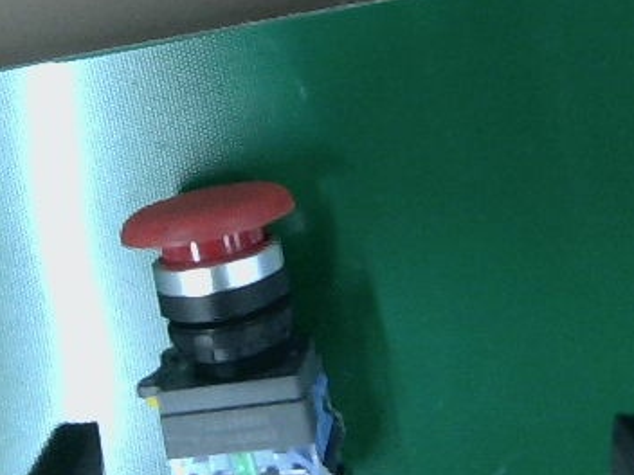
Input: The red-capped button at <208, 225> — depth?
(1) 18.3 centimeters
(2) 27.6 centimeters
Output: 1
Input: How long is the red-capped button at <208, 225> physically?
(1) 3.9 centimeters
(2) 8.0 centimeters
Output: 1
